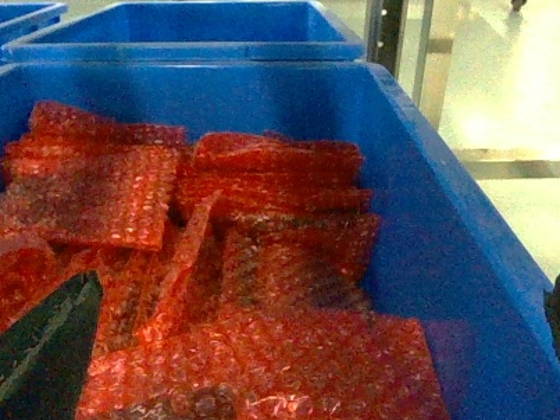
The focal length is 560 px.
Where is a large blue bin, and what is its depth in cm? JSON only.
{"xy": [131, 31], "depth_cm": 93.9}
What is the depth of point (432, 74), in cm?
79.1
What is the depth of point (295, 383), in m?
0.237
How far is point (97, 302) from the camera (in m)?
0.101
